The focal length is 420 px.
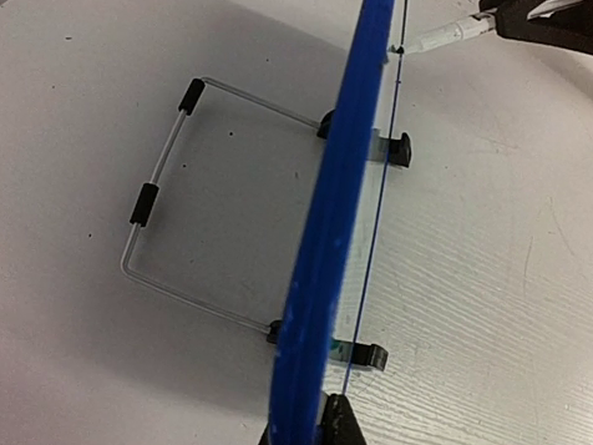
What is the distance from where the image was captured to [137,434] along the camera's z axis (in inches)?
8.43

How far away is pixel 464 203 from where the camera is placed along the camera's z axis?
326mm

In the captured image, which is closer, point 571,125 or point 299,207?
point 299,207

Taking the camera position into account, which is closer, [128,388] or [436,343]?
[128,388]

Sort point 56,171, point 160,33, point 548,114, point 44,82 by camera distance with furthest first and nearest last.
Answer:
point 548,114 > point 160,33 > point 44,82 > point 56,171

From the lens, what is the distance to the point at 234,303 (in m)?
0.257

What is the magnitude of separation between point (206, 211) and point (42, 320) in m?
0.128

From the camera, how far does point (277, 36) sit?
34.7cm

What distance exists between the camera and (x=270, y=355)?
250 mm

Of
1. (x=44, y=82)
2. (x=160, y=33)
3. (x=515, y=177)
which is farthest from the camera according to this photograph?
(x=515, y=177)

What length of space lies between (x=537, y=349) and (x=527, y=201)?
0.440 feet

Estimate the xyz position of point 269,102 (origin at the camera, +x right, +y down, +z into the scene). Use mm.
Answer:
(-21, -92, 318)

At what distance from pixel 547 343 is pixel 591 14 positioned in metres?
0.253

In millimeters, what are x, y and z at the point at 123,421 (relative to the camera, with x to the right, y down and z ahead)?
(-100, 116, 215)

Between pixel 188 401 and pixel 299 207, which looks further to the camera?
pixel 299 207

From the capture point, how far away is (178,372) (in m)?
0.234

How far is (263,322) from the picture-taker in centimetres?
25.7

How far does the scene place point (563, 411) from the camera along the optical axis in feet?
0.906

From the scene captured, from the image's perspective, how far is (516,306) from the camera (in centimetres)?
30.3

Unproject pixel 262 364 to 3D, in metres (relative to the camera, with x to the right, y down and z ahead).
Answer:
(-0.021, 0.086, 0.247)

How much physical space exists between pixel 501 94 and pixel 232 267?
0.327m

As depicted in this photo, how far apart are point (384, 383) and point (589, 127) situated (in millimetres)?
402
